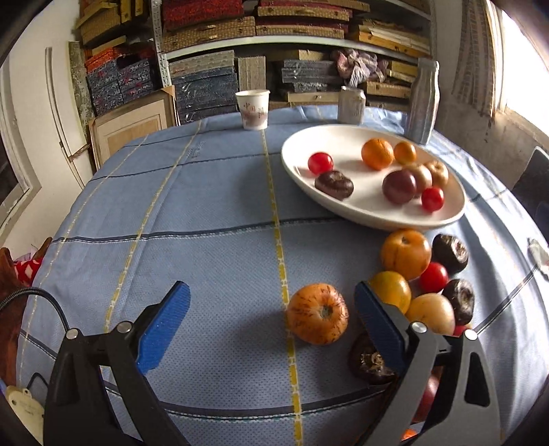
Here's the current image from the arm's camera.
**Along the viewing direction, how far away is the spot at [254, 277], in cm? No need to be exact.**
approximately 17 centimetres

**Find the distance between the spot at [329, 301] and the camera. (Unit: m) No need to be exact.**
approximately 0.12 metres

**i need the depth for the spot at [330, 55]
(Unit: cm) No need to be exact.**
approximately 104 centimetres

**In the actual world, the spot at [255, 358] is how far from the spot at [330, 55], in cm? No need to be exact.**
approximately 161 centimetres

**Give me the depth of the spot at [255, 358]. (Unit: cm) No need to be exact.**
approximately 12 centimetres

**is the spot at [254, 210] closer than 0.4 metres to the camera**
yes

